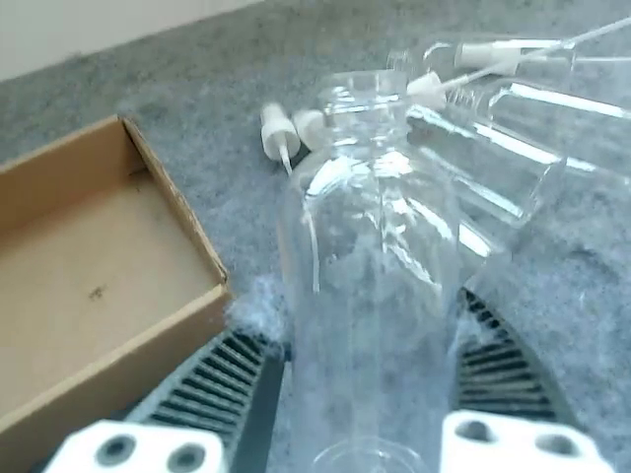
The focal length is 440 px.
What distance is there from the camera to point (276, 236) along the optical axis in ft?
0.815

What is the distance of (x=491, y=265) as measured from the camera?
0.723 ft

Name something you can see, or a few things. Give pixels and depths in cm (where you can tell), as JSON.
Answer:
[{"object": "clear bottle", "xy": [370, 227]}, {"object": "cardboard box", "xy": [90, 247], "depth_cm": 25.8}]

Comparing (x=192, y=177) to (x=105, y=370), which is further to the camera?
(x=192, y=177)

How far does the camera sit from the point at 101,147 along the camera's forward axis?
273 millimetres

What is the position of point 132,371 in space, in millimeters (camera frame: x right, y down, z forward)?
(-75, 56, 185)

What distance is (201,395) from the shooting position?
9.3 cm

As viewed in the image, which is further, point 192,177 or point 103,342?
point 192,177

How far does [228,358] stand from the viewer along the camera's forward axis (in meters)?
0.103

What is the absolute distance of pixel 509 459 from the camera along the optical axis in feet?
0.228

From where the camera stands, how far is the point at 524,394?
0.282 feet

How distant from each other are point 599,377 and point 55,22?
1.481 feet

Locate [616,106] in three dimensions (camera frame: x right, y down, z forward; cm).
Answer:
(18.8, -8.0, 27.7)

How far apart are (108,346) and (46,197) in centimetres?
11.9

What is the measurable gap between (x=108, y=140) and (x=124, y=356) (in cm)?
15.3

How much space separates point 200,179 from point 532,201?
0.196m

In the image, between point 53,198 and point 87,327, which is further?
point 53,198

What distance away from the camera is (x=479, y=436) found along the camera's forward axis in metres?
0.077
